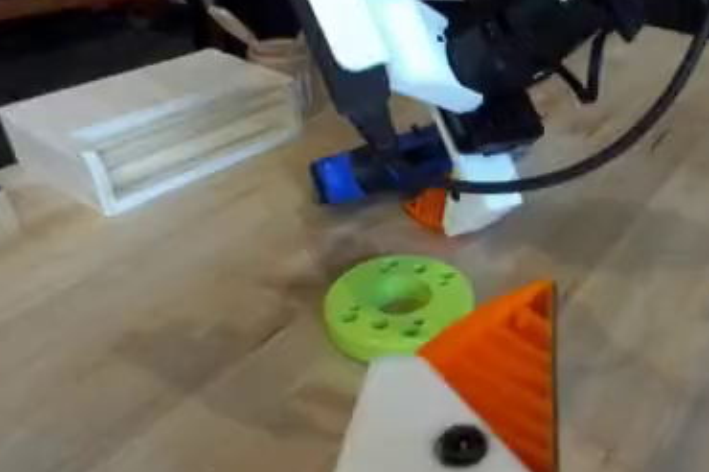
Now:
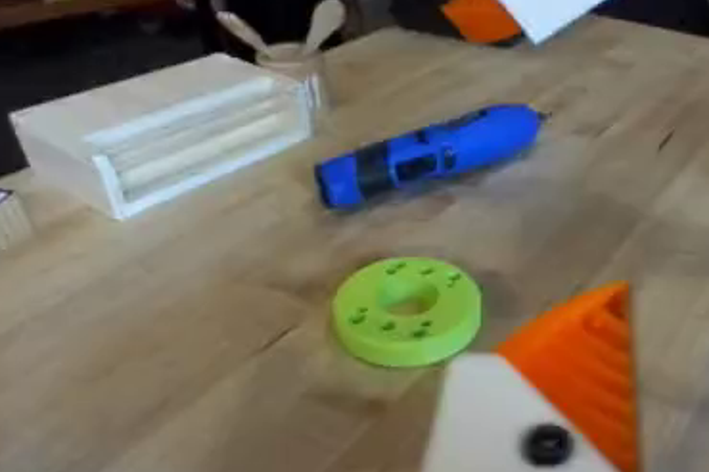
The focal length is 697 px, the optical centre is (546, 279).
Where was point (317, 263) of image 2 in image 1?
[309, 261]
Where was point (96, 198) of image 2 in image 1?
[86, 195]
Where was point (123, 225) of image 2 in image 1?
[112, 222]
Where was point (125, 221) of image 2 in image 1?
[114, 218]
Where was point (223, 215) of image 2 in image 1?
[214, 212]
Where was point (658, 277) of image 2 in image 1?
[652, 276]
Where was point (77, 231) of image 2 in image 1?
[65, 228]
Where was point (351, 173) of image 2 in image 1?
[347, 170]
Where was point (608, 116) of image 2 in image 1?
[601, 114]
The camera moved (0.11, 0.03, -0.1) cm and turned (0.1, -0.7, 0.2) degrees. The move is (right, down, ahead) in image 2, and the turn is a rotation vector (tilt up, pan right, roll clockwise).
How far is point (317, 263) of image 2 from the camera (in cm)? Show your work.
In image 1: (309, 261)
Lens distortion: small
Without the rotation = (309, 261) rotated by (-0.1, 0.7, -0.2) degrees = (318, 263)
Disparity in x = 318 - 317 = 1 px, too small to triangulate
Depth by eye ≈ 49.3 cm
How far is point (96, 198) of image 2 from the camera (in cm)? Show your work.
In image 1: (86, 195)
Lens distortion: small
Without the rotation = (86, 195) rotated by (-0.1, 0.7, -0.2) degrees = (98, 198)
Disparity in x = 98 - 96 = 2 px, too small to triangulate
Depth by eye ≈ 52.2 cm
